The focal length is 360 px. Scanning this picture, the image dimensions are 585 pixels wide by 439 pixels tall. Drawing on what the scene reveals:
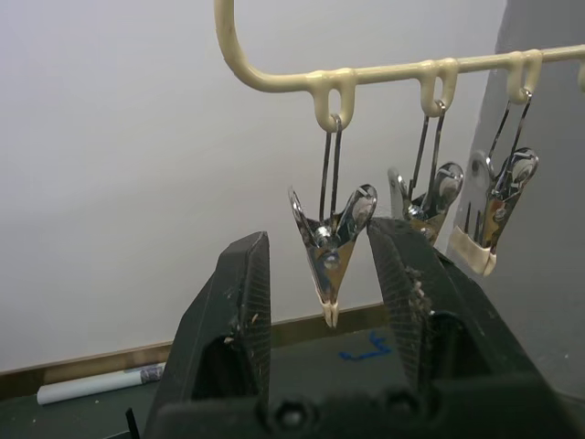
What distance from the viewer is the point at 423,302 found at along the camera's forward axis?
0.07 metres

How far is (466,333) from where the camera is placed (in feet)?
0.21

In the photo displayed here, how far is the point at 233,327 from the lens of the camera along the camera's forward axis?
6.6 cm

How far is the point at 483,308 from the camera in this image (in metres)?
0.07

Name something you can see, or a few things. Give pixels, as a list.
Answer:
- end metal clip (331, 249)

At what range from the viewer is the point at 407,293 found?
2.81 inches

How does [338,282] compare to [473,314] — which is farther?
[338,282]

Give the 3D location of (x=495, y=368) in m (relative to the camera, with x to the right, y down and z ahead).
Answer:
(0.033, 0.025, 0.060)

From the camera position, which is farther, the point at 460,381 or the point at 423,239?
the point at 423,239

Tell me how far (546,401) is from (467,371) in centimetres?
1.6

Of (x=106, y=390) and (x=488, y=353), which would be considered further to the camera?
(x=106, y=390)

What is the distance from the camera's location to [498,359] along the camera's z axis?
0.06 metres

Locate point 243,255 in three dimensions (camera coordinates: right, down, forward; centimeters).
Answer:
(-1.2, 0.8, 8.6)

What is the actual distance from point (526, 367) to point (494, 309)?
0.034ft

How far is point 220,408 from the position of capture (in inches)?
2.16

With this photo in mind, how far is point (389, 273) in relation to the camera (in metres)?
0.08

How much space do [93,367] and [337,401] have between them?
1.11 meters
